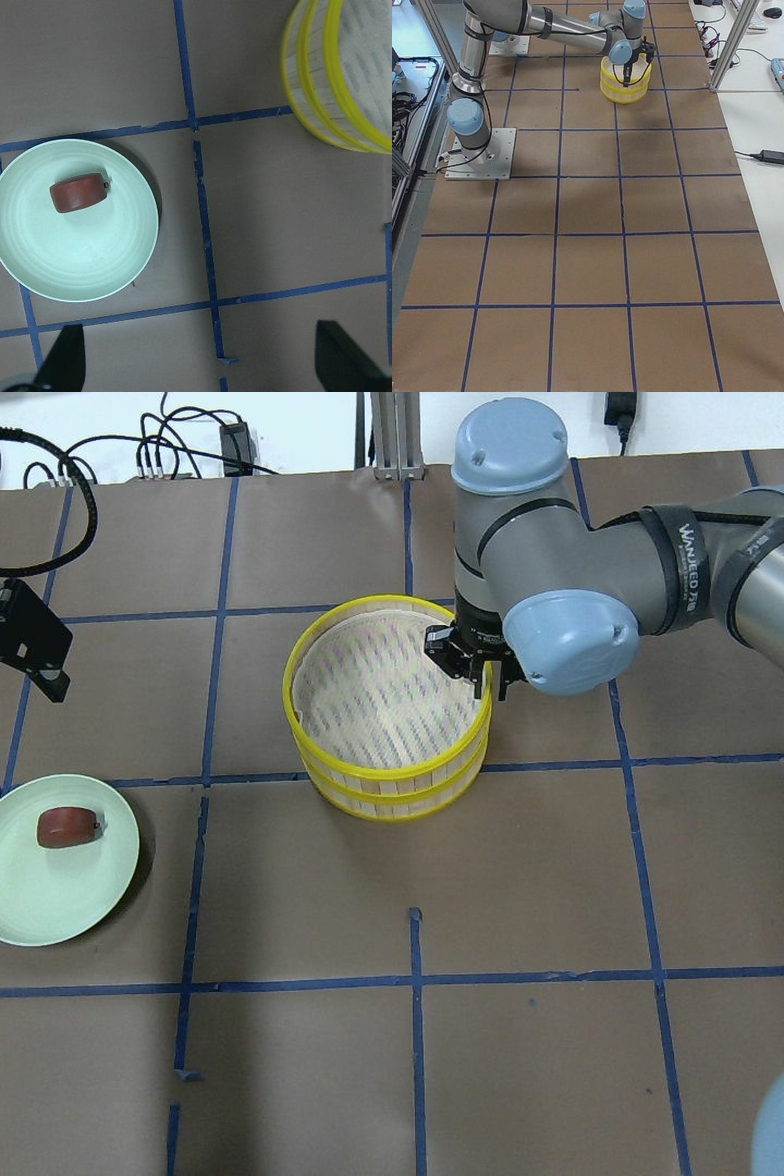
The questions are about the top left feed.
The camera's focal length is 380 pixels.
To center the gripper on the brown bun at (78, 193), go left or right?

left

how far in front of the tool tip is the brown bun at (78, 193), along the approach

0.269 m

